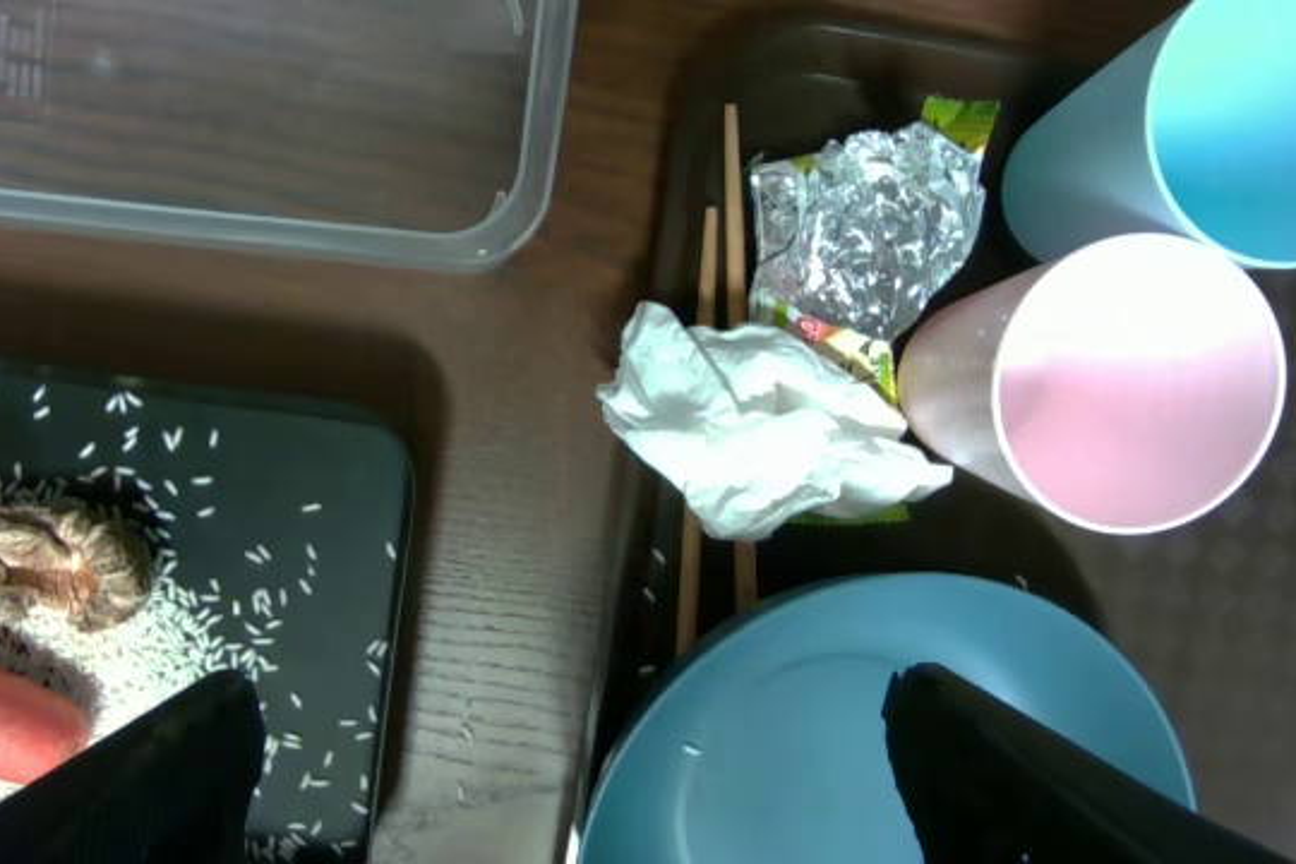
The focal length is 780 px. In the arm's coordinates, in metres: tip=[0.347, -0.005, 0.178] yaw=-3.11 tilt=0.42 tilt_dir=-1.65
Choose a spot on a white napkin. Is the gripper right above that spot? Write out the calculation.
White napkin: at (754, 423)
Spot straight below the gripper: (549, 503)
Gap right in the image ~ 0.063 m
Gap up in the image ~ 0.030 m
Image right, in the arm's axes = (cos(yaw), sin(yaw)) = (cos(-3.11), sin(-3.11)) = (-1.000, -0.032)
Image up, in the arm's axes = (-sin(yaw), cos(yaw)) = (0.032, -1.000)
Move = gap right * image right + gap up * image up = 0.063 * (-1.000, -0.032) + 0.030 * (0.032, -1.000) = (-0.062, -0.032) m
Goal = tip + move = (0.347, -0.005) + (-0.062, -0.032) = (0.285, -0.037) m
Distance to move = sqrt((-0.062)**2 + (-0.032)**2) = 0.070 m
Lined up (within 0.02 m)? 0.070 >= 0.02, so no
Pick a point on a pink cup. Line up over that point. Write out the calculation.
Pink cup: at (1090, 382)
Spot straight below the gripper: (549, 503)
Gap right in the image ~ 0.169 m
Gap up in the image ~ 0.044 m
Image right, in the arm's axes = (cos(yaw), sin(yaw)) = (cos(-3.11), sin(-3.11)) = (-1.000, -0.032)
Image up, in the arm's axes = (-sin(yaw), cos(yaw)) = (0.032, -1.000)
Move = gap right * image right + gap up * image up = 0.169 * (-1.000, -0.032) + 0.044 * (0.032, -1.000) = (-0.168, -0.049) m
Goal = tip + move = (0.347, -0.005) + (-0.168, -0.049) = (0.179, -0.054) m
Distance to move = sqrt((-0.168)**2 + (-0.049)**2) = 0.175 m
Lined up to begin with (within 0.02 m)? 0.175 >= 0.02, so no
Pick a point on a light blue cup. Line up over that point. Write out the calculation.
Light blue cup: at (1186, 147)
Spot straight below the gripper: (549, 503)
Gap right in the image ~ 0.206 m
Gap up in the image ~ 0.121 m
Image right, in the arm's axes = (cos(yaw), sin(yaw)) = (cos(-3.11), sin(-3.11)) = (-1.000, -0.032)
Image up, in the arm's axes = (-sin(yaw), cos(yaw)) = (0.032, -1.000)
Move = gap right * image right + gap up * image up = 0.206 * (-1.000, -0.032) + 0.121 * (0.032, -1.000) = (-0.202, -0.128) m
Goal = tip + move = (0.347, -0.005) + (-0.202, -0.128) = (0.145, -0.133) m
Distance to move = sqrt((-0.202)**2 + (-0.128)**2) = 0.239 m
Lined up to begin with (within 0.02 m)? 0.239 >= 0.02, so no
